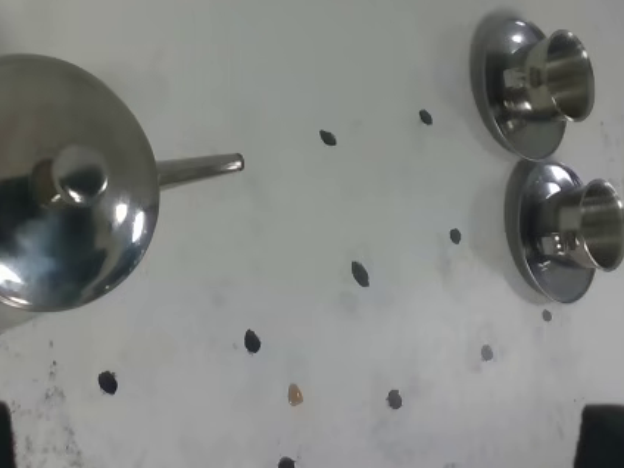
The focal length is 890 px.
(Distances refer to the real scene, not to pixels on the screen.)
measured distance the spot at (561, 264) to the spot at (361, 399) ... 23 centimetres
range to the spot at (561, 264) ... 63 centimetres
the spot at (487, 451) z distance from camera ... 55 centimetres
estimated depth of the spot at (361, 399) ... 47 centimetres
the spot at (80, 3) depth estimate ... 36 centimetres
